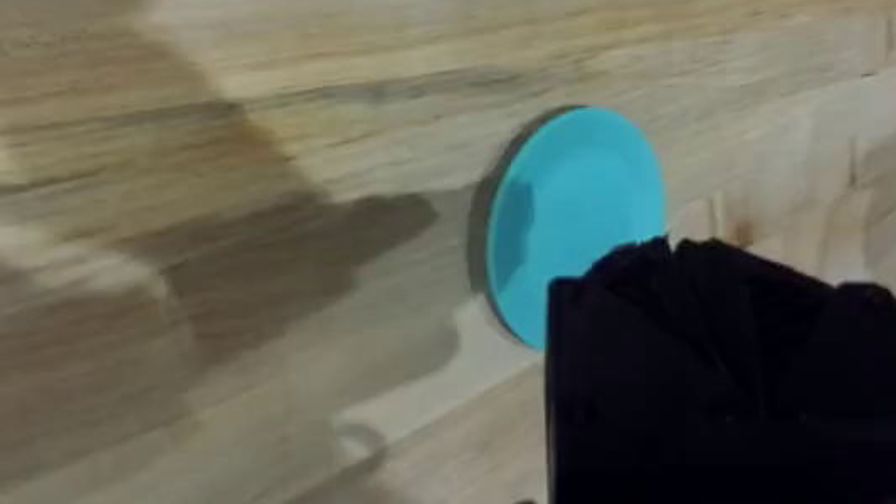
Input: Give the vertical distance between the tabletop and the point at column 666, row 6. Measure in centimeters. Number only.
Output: 0
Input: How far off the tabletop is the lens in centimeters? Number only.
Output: 20
